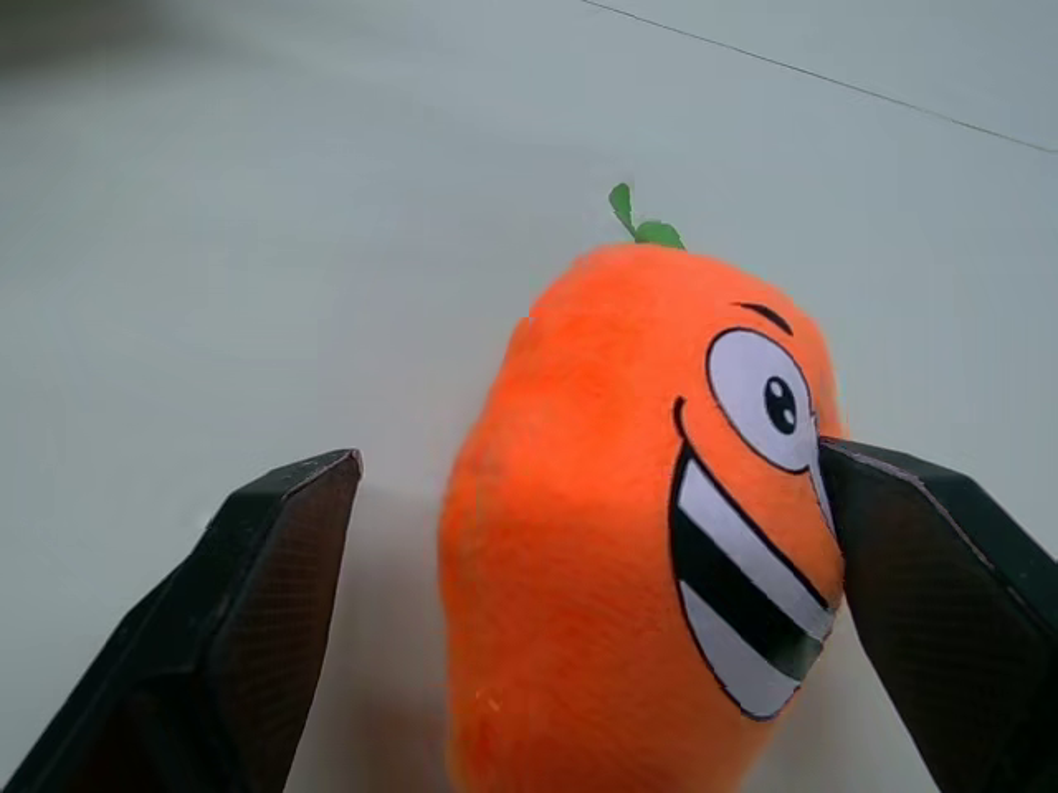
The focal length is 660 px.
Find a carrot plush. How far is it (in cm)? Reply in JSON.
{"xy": [640, 560], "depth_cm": 7.5}
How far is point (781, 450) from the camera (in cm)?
8.8
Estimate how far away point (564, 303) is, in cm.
10.2
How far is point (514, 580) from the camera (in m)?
0.08
